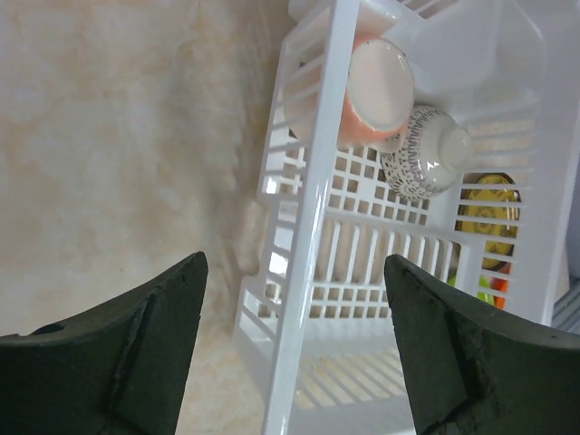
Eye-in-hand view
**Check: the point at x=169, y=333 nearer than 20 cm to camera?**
Yes

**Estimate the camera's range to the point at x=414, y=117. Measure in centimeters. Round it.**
39 cm

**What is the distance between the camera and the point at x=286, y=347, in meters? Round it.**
0.21 m

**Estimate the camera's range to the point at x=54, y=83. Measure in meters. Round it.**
0.26 m

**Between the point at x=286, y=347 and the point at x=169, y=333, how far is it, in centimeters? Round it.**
11 cm

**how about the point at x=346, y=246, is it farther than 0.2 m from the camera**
Yes

